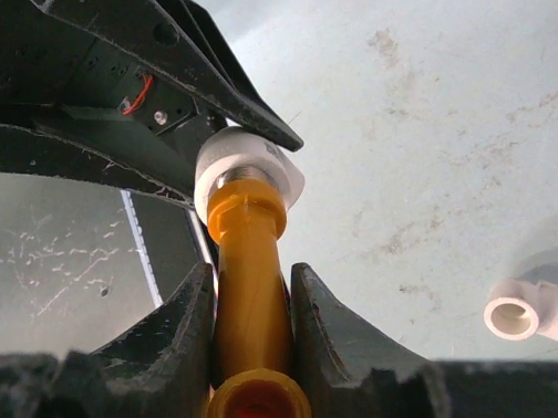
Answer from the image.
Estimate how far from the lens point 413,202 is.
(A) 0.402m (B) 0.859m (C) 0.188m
A
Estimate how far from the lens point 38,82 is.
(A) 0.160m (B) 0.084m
A
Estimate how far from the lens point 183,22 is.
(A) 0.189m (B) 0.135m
A
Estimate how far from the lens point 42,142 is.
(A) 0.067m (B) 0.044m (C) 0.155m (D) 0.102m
C
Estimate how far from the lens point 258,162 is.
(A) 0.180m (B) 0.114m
A
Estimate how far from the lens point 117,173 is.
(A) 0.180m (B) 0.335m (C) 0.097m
A
